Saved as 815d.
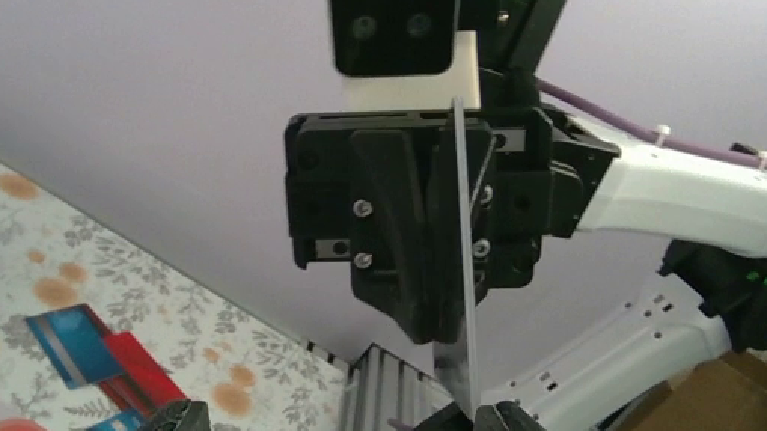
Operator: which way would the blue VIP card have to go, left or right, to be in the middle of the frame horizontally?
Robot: right
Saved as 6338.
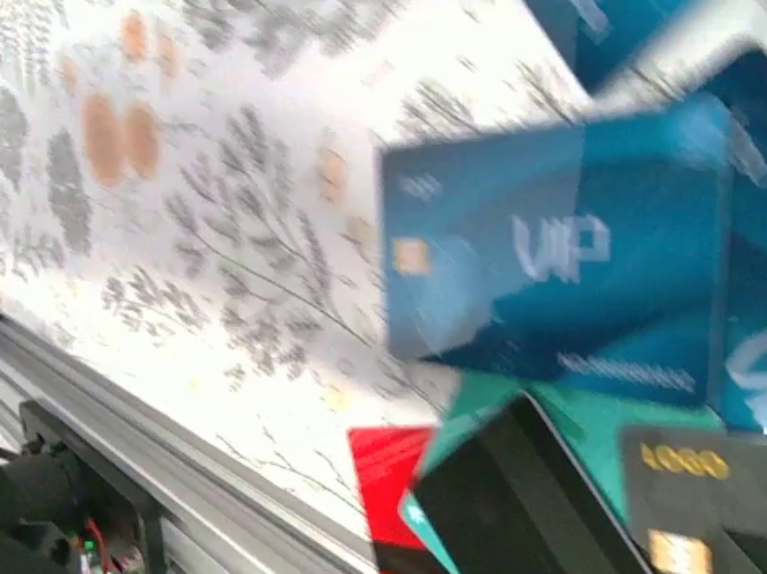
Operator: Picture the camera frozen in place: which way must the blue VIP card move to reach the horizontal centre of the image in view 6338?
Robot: left
